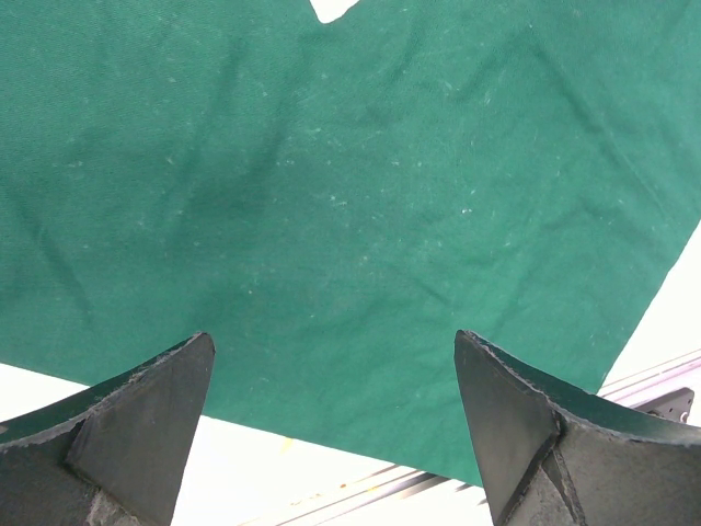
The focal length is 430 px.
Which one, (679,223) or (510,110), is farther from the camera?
(679,223)

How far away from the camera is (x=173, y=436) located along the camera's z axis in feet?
0.371

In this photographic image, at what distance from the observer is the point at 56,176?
18.0 cm

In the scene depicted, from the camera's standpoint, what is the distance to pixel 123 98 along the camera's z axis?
0.599 feet

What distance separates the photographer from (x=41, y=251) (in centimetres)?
18.5

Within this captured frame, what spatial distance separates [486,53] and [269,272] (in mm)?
185

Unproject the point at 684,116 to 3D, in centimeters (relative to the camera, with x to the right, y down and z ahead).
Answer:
(28.1, -12.9, 36.3)

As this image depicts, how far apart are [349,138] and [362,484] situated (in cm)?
25.2

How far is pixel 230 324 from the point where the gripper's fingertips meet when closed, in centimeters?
10.7

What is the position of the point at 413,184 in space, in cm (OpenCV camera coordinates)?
(3.4, -5.0, 26.3)

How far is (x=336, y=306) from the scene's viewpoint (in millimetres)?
262

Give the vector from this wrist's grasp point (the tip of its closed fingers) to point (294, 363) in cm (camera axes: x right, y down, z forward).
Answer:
(-3.1, 3.4, 11.2)

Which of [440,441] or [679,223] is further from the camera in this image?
[679,223]

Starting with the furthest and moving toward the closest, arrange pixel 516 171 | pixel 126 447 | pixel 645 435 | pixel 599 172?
pixel 599 172 → pixel 516 171 → pixel 126 447 → pixel 645 435

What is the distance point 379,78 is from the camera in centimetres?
23.2

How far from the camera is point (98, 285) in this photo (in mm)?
199

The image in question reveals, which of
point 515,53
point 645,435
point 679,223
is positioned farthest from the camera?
point 679,223

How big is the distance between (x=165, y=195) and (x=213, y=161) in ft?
0.090

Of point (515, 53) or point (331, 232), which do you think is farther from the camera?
point (515, 53)

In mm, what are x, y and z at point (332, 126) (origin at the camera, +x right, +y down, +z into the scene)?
(-14, -75, 228)

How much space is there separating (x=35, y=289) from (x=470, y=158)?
248 millimetres

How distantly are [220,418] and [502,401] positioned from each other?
0.195m

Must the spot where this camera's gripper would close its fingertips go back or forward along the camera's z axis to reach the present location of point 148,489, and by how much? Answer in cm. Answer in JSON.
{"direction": "back", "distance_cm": 4.9}

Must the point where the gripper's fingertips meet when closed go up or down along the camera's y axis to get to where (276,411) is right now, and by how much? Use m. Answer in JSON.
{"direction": "down", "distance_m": 0.066}

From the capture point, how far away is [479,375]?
12.0cm

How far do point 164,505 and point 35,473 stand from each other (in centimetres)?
5.3

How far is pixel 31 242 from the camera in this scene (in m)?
0.183
